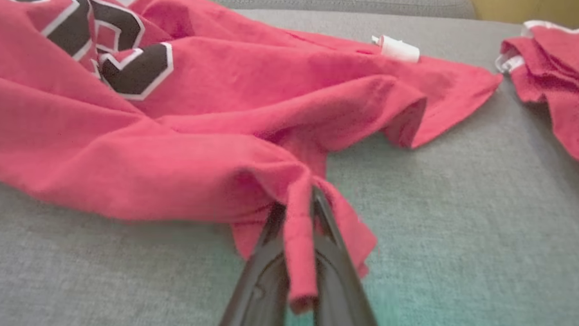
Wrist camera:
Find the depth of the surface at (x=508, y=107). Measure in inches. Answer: 7.7 in or so.
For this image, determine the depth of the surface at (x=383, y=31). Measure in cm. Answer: Estimated at 28.1 cm.
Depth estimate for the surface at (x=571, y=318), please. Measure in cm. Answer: Depth: 11.0 cm.
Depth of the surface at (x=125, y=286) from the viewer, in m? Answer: I'd estimate 0.116 m.
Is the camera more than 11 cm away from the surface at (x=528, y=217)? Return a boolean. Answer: true
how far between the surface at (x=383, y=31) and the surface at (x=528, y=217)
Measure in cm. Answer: The distance is about 20.3 cm.
